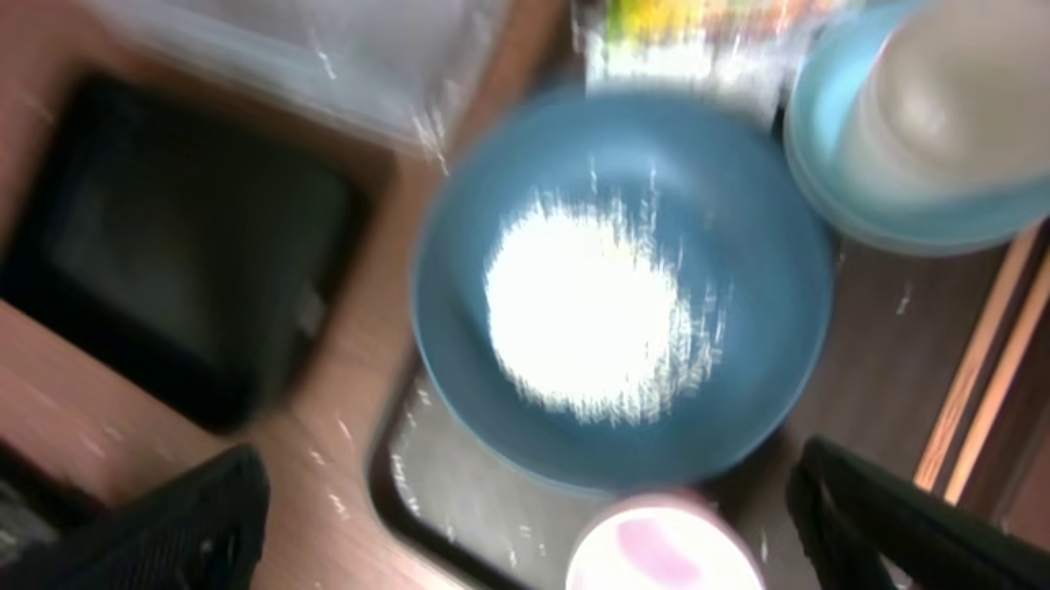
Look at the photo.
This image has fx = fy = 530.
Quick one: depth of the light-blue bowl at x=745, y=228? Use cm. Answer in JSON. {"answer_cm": 27.2}
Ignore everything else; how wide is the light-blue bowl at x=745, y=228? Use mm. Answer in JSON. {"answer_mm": 201}
